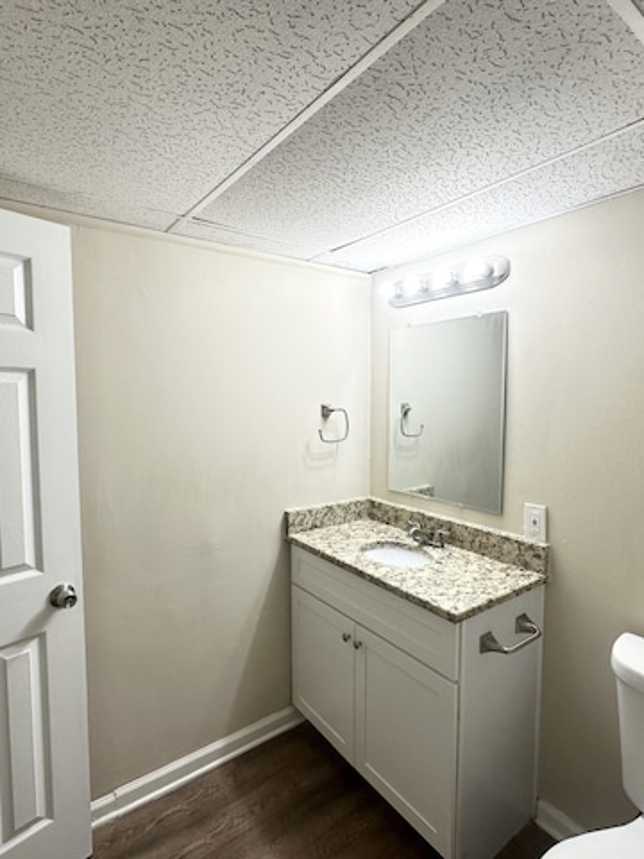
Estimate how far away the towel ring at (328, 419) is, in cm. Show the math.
Opposite edges: (333, 406), (333, 445)
Physical size ≈ 18.5 cm
Size in pixels = 445 - 406 = 39 px
Focal length ≈ 440 px
Depth = focal length × physical size / size in pixels = 440 × 18.5 / 39 = 208.7 cm
